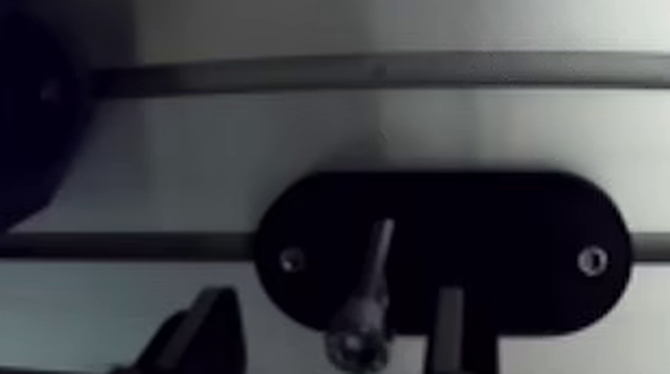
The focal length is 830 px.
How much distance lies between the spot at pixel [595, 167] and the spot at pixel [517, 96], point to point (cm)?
Around 2.9 cm

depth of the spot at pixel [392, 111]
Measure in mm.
Around 224 mm

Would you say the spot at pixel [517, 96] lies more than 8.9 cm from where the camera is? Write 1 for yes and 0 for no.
1

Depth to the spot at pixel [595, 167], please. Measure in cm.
Around 21.6 cm

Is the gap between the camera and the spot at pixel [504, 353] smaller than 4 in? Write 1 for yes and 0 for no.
0

